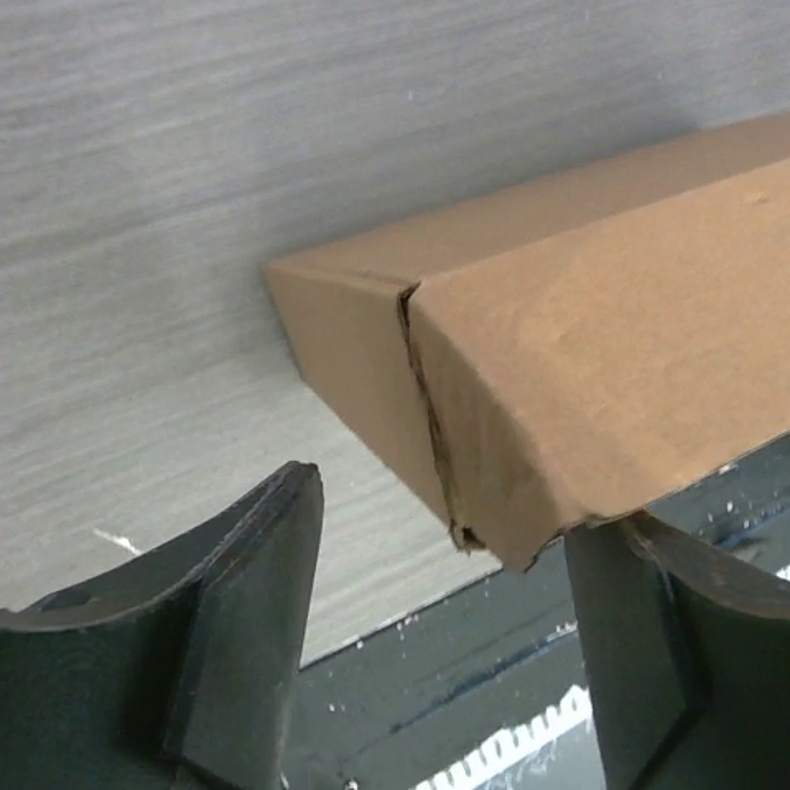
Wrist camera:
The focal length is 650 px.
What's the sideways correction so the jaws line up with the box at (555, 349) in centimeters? Around 2.3 centimetres right.
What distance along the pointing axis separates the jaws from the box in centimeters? Roughly 0.6 centimetres ahead of the tips.
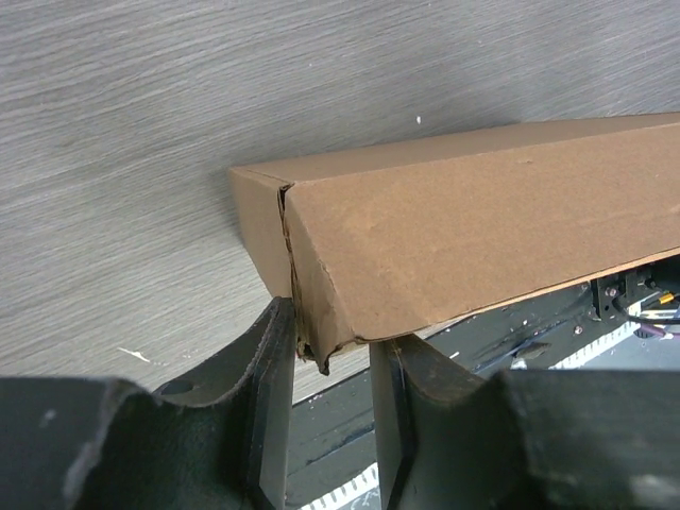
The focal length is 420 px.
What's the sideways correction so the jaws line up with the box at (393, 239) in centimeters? Around 1.8 centimetres right.
